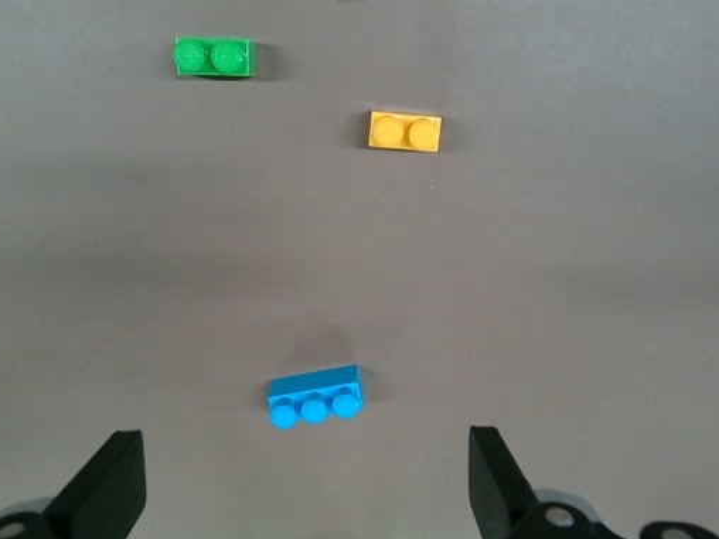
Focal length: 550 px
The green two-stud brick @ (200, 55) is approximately 0.03 m in width.
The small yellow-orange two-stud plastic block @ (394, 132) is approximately 0.03 m in width.
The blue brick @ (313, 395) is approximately 0.05 m in width.
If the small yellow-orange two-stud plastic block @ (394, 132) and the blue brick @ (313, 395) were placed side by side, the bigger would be the blue brick.
